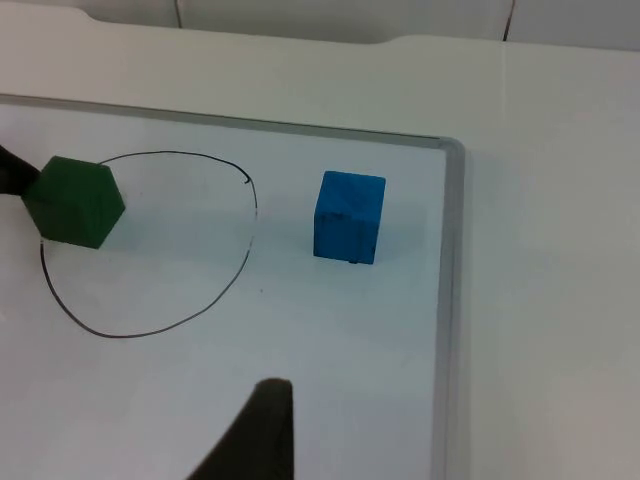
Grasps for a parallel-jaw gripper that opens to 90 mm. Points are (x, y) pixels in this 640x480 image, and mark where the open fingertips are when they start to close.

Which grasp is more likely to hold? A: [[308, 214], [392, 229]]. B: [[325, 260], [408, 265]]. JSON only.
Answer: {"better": "A", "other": "slips"}

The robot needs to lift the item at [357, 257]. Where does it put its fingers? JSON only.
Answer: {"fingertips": [[306, 215], [394, 228]]}

